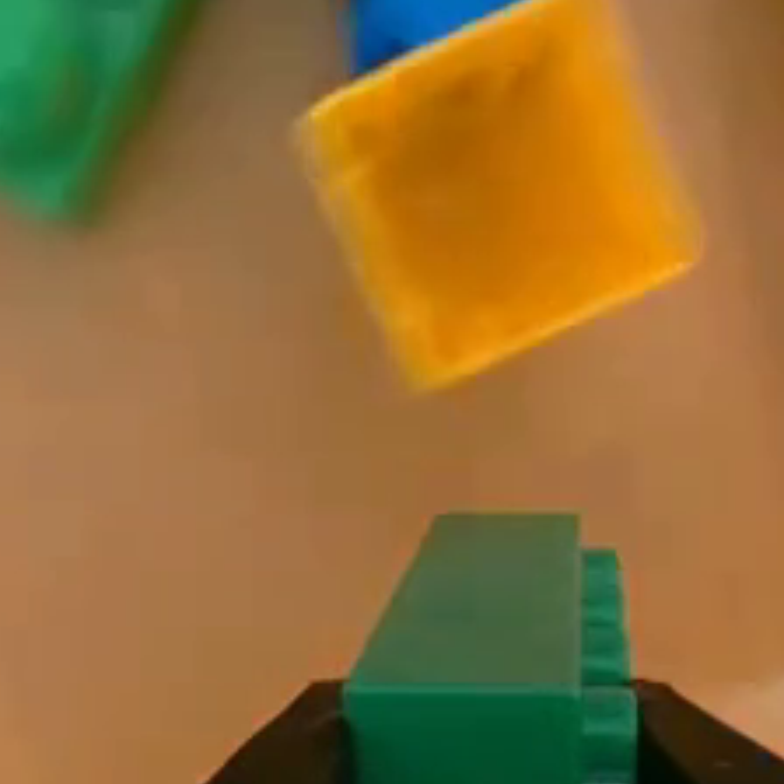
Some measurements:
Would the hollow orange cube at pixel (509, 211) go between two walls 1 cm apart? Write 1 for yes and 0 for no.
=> 0
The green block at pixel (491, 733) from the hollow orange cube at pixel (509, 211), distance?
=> distance from the green block at pixel (491, 733) to the hollow orange cube at pixel (509, 211) is roughly 6.1 cm
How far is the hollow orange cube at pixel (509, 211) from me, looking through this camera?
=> In this image, the depth of the hollow orange cube at pixel (509, 211) is roughly 12.1 cm.
